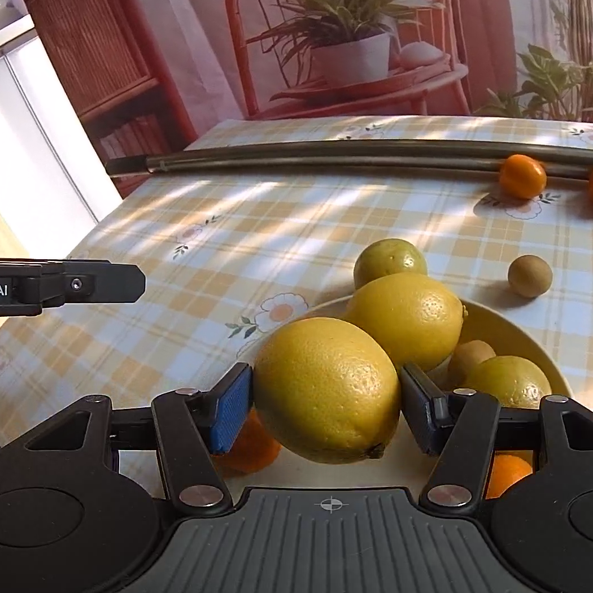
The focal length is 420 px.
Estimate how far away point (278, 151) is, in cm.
45.6
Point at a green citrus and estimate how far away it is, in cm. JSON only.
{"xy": [389, 262], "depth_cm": 25.5}
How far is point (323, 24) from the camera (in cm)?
63.0
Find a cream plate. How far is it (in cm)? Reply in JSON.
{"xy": [506, 323], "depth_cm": 20.8}
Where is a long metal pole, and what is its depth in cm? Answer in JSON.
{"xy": [401, 152], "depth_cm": 38.7}
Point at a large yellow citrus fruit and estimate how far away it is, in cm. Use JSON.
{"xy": [328, 397], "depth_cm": 10.8}
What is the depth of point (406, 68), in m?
0.694
